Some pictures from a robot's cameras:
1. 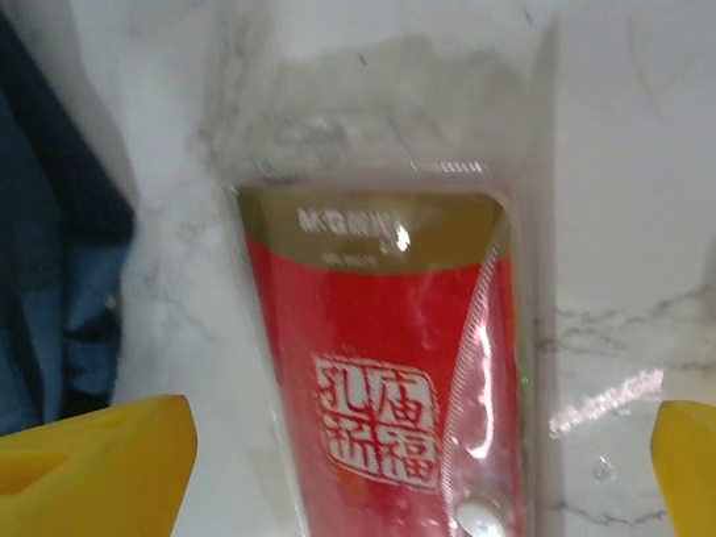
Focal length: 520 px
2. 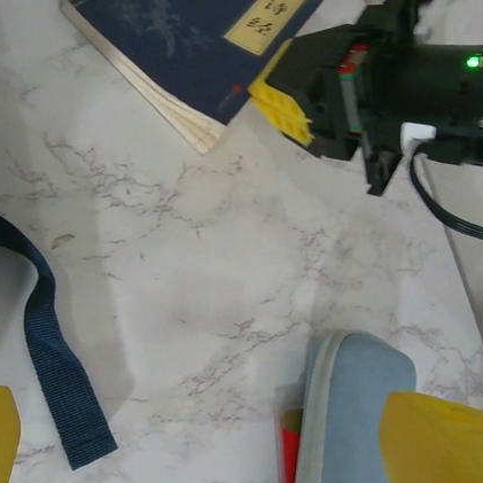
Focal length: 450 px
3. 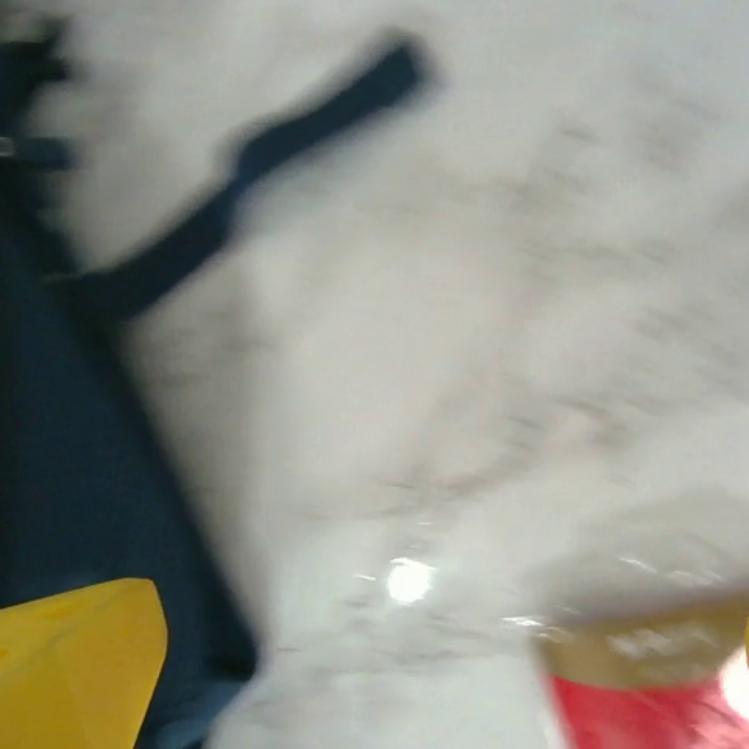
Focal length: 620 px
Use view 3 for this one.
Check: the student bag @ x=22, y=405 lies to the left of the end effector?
yes

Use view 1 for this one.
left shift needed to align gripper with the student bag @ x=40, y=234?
yes

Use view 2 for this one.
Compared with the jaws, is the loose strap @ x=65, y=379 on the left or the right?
To center on the loose strap @ x=65, y=379, the arm must translate left.

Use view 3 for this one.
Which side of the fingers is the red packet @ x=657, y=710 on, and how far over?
The lateral offset of the red packet @ x=657, y=710 from the gripper fingertips is 0.06 m right.

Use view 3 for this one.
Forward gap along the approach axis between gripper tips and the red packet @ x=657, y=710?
For the fingertips to be even with the red packet @ x=657, y=710, the arm must advance 0.05 m.

